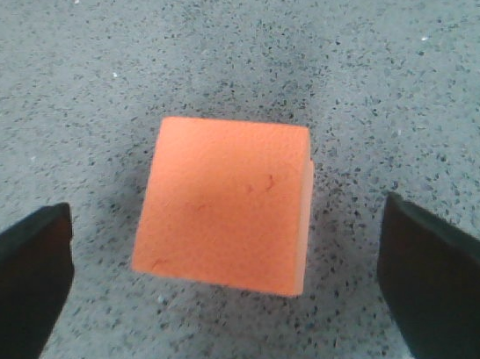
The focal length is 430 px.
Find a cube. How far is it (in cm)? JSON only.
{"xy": [227, 204], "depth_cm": 15.5}
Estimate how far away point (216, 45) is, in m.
0.252
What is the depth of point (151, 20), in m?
0.269
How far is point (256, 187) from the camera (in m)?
0.155
